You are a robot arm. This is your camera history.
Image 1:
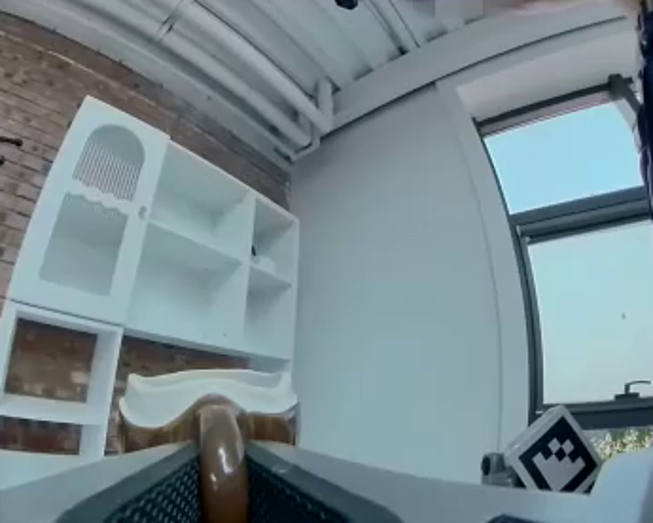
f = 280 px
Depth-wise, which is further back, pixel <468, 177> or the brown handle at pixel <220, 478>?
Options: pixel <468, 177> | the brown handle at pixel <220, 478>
pixel <468, 177>

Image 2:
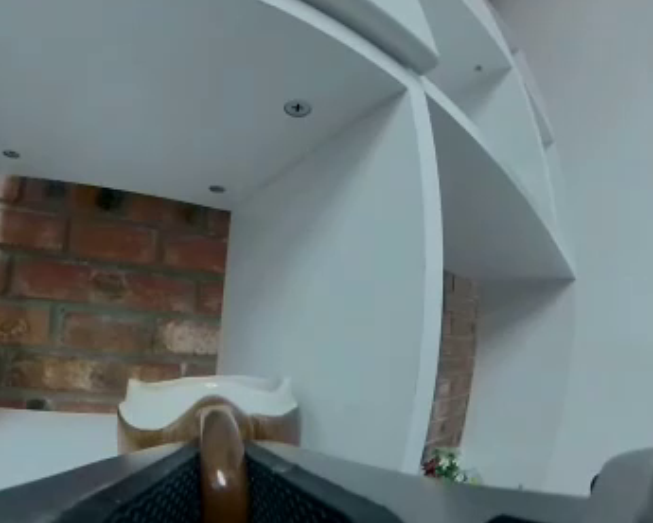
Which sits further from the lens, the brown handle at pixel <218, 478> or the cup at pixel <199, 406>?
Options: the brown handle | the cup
the cup

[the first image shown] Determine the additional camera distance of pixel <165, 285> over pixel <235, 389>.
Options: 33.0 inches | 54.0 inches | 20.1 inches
33.0 inches

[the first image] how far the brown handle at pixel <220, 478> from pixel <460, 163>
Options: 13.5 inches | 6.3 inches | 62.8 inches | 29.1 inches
62.8 inches

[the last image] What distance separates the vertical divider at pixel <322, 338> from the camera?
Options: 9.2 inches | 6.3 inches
6.3 inches

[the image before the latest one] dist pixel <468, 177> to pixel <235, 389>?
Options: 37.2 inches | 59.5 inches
59.5 inches

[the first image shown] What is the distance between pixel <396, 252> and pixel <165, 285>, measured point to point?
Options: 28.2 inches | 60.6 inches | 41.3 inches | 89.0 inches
41.3 inches

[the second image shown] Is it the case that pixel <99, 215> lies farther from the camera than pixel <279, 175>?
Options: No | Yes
Yes

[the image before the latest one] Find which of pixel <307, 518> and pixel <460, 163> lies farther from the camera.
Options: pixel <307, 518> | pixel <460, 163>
pixel <460, 163>

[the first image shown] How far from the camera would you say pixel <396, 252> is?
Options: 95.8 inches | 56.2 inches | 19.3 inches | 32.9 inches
56.2 inches

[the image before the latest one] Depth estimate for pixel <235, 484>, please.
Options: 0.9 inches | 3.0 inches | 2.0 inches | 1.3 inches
3.0 inches

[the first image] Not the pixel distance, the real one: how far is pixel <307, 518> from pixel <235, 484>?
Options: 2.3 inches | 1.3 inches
1.3 inches

